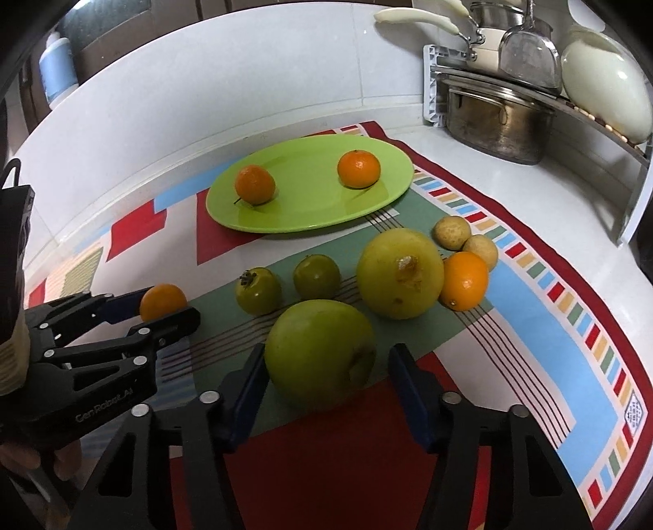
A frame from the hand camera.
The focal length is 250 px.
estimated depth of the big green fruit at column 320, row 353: 8.9 cm.
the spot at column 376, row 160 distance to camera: 21.4 cm.
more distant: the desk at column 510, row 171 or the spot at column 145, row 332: The desk at column 510, row 171.
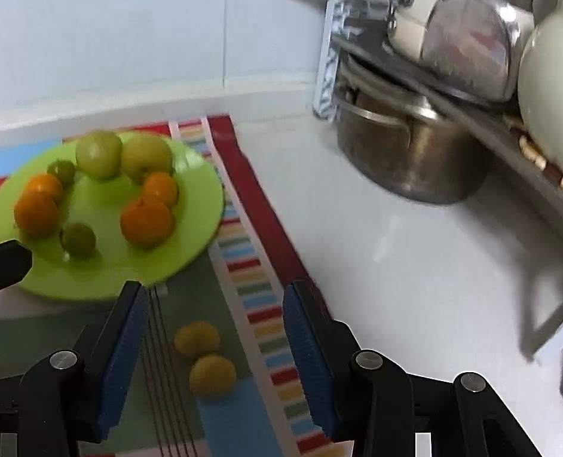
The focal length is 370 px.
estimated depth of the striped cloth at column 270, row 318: 26.0 cm.
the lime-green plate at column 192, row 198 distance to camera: 31.7 cm.
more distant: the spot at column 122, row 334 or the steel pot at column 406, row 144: The steel pot at column 406, row 144.
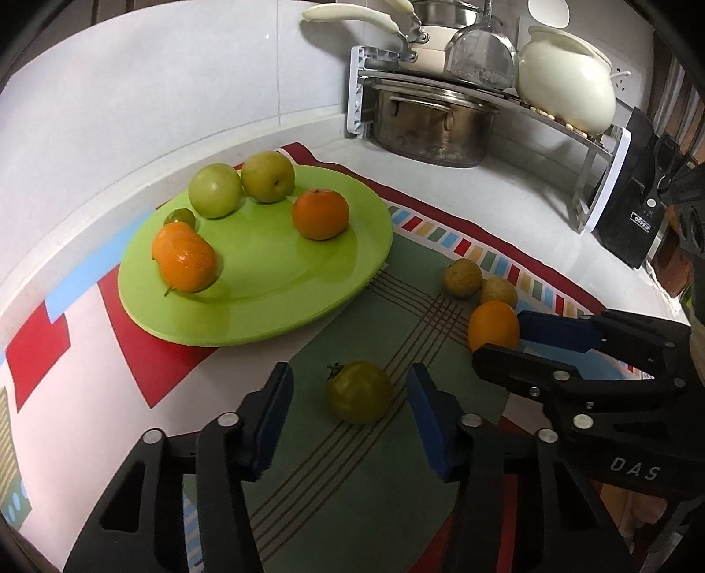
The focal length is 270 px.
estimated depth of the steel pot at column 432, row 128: 30.0 cm.
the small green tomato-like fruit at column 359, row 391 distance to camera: 10.6 cm.
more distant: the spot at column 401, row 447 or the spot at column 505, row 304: The spot at column 505, row 304.
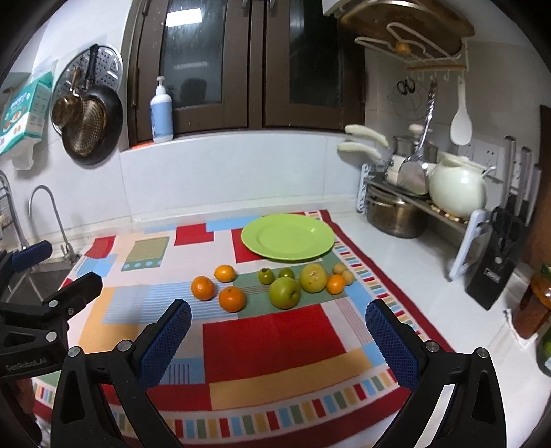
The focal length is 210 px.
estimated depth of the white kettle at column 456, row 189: 31.2 cm.
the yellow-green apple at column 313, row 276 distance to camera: 33.4 cm.
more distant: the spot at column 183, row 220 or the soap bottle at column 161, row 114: The spot at column 183, row 220.
